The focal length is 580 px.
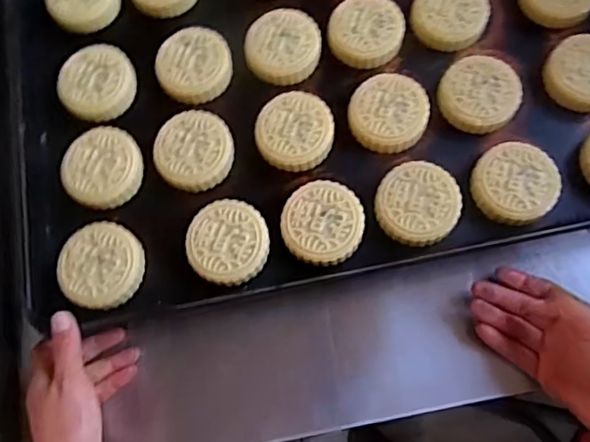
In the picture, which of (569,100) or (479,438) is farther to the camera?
(479,438)

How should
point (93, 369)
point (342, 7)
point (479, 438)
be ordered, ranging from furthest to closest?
point (479, 438) → point (342, 7) → point (93, 369)

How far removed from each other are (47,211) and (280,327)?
23.9 cm

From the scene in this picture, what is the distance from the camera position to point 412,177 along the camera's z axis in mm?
510

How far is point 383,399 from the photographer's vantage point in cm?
51.8

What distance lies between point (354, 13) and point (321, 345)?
0.317 metres

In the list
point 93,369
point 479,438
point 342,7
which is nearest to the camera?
point 93,369

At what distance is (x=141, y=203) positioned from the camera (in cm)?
54.6

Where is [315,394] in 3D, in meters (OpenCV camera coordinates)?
(0.018, 0.152, 0.519)

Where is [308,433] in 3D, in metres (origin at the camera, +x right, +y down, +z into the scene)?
(0.012, 0.183, 0.511)

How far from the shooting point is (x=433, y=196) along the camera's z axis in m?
0.502

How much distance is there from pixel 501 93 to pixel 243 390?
1.156ft

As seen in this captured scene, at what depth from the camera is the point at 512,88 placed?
1.733 ft

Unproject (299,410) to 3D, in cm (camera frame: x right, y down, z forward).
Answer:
(0.4, 16.5, 51.6)

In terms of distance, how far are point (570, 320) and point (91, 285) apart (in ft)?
1.276

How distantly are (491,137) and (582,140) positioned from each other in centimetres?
7.9

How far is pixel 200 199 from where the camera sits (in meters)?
0.541

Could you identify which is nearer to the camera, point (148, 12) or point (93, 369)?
point (93, 369)

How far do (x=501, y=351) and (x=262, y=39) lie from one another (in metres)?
0.358

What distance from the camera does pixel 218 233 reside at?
0.505 m

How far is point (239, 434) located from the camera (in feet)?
1.660

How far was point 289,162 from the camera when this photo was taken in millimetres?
527

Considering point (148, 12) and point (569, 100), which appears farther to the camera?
point (148, 12)
